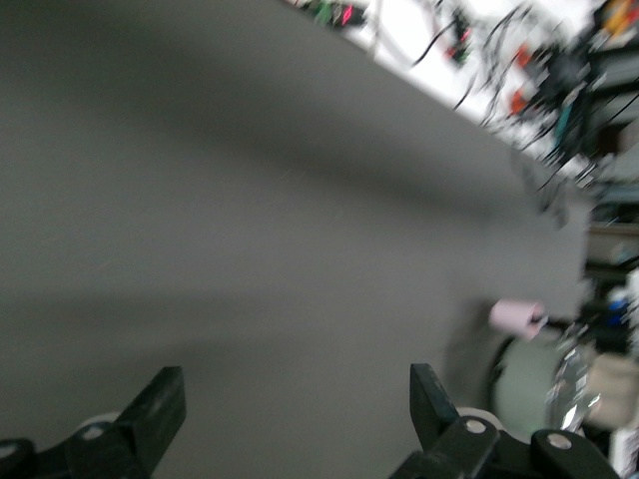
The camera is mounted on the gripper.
Between the spot at pixel (241, 43) and the spot at pixel (392, 175), the nearer to the camera turns out to be the spot at pixel (241, 43).
Between the spot at pixel (167, 375) and the spot at pixel (312, 38), the nearer to the camera turns out to be the spot at pixel (167, 375).
Between the spot at pixel (571, 390) and the spot at pixel (288, 196), the nearer to the camera turns out to be the spot at pixel (288, 196).
From the viewpoint of this photo, the spot at pixel (310, 287) is 53 centimetres away.
